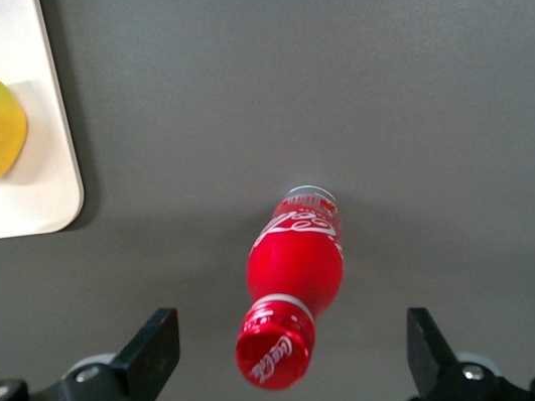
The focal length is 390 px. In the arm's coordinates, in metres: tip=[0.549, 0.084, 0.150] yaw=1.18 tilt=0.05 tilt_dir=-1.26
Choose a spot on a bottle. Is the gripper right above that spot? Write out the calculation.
Bottle: at (293, 262)
Going straight down, the gripper lands at: (288, 315)
Offset right in the picture ≈ 0.001 m
Offset up in the picture ≈ 0.018 m
Picture right, in the arm's axes = (cos(yaw), sin(yaw)) = (cos(1.18), sin(1.18)) = (0.381, 0.925)
Picture up, in the arm's axes = (-sin(yaw), cos(yaw)) = (-0.925, 0.381)
Move = offset right * picture right + offset up * picture up = 0.001 * (0.381, 0.925) + 0.018 * (-0.925, 0.381) = (-0.016, 0.008) m
Goal = tip + move = (0.549, 0.084) + (-0.016, 0.008) = (0.533, 0.092) m
Distance to move = sqrt((-0.016)^2 + 0.008^2) = 0.018 m
Lined up (within 0.02 m)? 0.018 < 0.02, so yes
